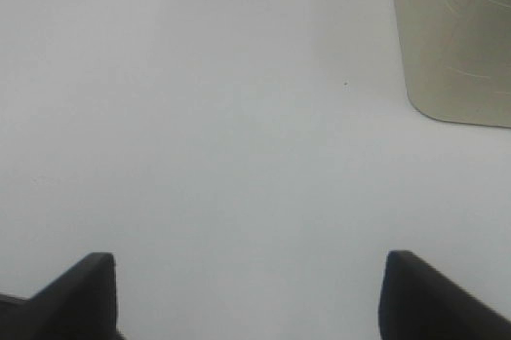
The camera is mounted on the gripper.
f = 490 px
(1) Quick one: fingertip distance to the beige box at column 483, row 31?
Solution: That's about 27.2 cm.
